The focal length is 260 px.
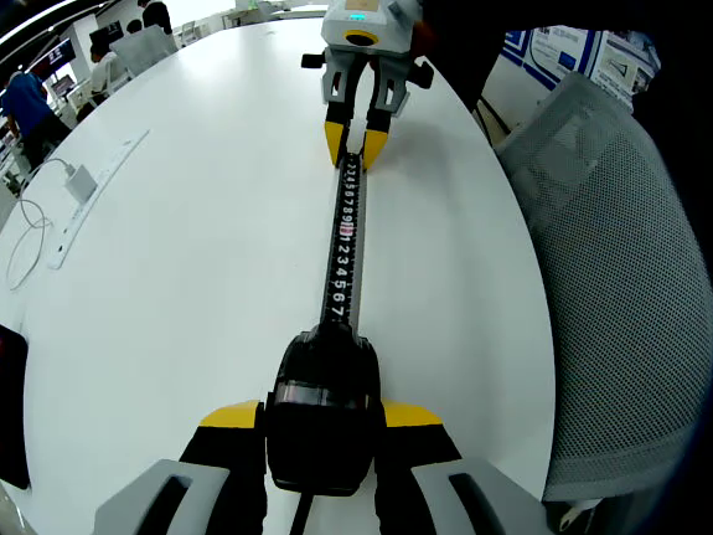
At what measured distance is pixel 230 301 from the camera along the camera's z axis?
188 mm

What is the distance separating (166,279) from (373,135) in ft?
0.769

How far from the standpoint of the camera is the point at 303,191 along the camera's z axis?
248 millimetres

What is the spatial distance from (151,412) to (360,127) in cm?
38.5

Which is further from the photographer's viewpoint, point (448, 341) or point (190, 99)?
point (190, 99)

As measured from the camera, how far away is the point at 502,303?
20.6 centimetres

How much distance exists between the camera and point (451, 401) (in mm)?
165

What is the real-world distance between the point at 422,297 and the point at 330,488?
0.154 m

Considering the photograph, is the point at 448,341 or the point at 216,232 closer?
the point at 448,341

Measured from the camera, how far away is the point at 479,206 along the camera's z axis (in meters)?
0.260

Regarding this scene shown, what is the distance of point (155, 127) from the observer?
326mm

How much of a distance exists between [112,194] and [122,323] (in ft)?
0.721

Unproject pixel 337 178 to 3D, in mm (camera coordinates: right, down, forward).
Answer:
(-18, -92, 261)

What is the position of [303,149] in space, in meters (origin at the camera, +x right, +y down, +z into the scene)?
(-0.060, -0.138, 0.283)

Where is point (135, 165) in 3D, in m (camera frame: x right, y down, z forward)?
(-0.326, -0.159, 0.271)

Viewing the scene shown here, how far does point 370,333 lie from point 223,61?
32.30 inches

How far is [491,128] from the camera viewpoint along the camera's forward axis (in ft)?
5.701

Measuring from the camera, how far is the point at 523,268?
226 mm

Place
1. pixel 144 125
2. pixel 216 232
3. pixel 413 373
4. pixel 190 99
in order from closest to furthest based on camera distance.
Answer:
pixel 413 373 < pixel 216 232 < pixel 144 125 < pixel 190 99

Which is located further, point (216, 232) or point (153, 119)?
point (153, 119)

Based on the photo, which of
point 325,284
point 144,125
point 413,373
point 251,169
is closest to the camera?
point 413,373

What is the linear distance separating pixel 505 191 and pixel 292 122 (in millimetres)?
291

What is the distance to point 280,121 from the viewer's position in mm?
316
